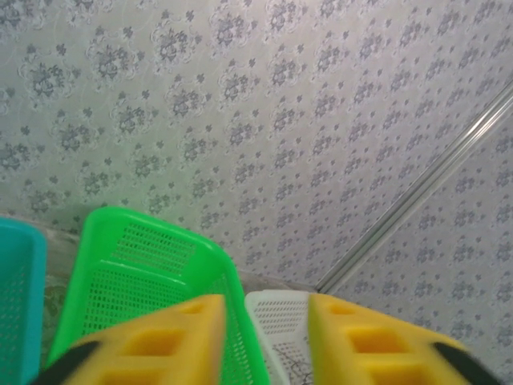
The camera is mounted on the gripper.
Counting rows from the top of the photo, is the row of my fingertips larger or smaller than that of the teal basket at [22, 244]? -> larger
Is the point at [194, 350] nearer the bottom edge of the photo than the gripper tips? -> yes
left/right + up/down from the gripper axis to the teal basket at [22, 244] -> 27.8 centimeters to the left, 13.6 centimeters down
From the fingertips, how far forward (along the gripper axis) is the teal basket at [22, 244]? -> 22.6 centimeters
